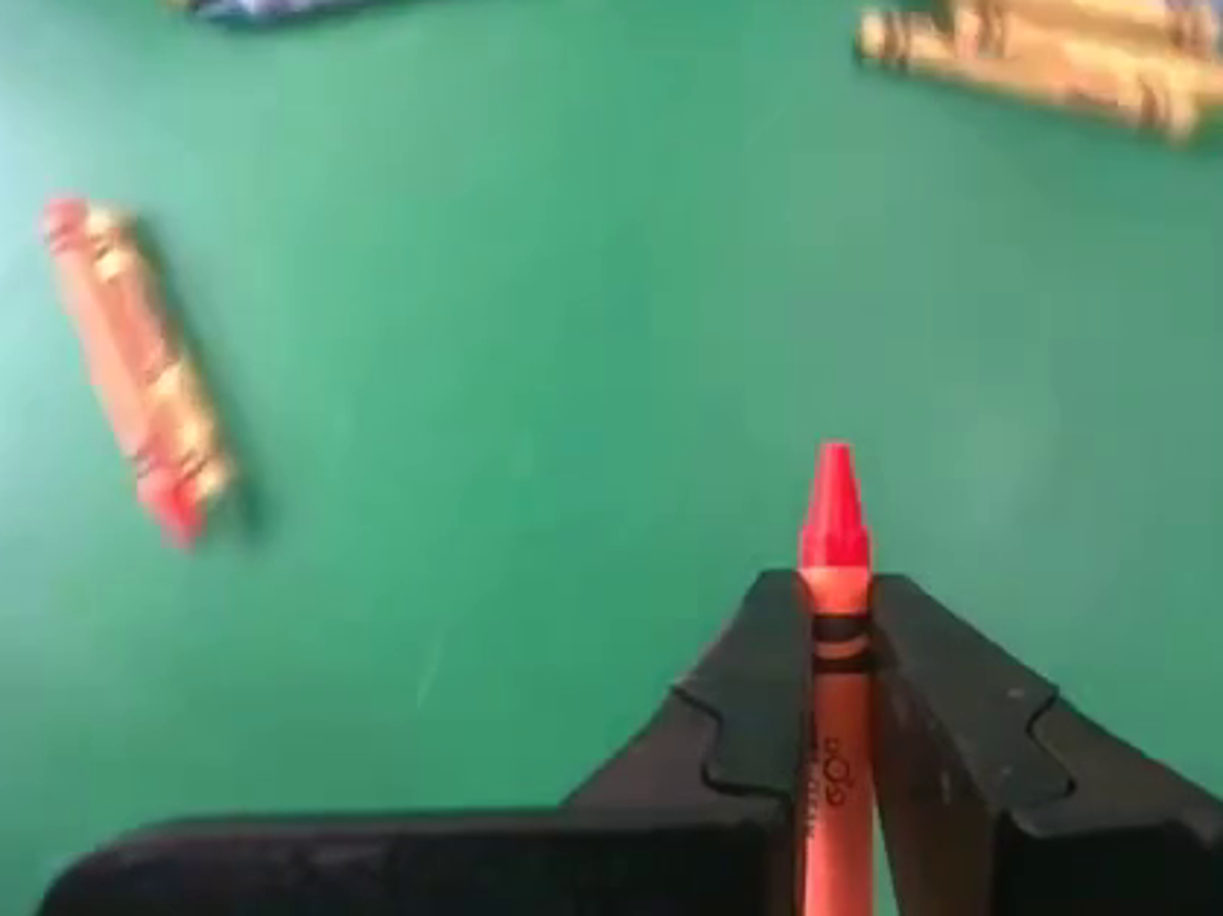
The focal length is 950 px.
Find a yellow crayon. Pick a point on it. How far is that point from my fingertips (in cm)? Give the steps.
Where the fingertips would meet: pixel (840, 617), depth ≈ 11.0 cm
Yellow crayon: pixel (903, 39), depth ≈ 21.9 cm
Ahead = object depth − fingertip depth = 21.9 − 11.0 = 10.9 cm
Right of the fingertips ≈ 2.5 cm
Down from the fingertips ≈ -11.5 cm
Total distance = √(ahead² + right² + down²) = √(10.9² + 2.5² + (-11.5)²) = 16.0 cm
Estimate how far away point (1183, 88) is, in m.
0.212
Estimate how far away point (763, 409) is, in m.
0.215
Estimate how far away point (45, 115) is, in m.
0.239
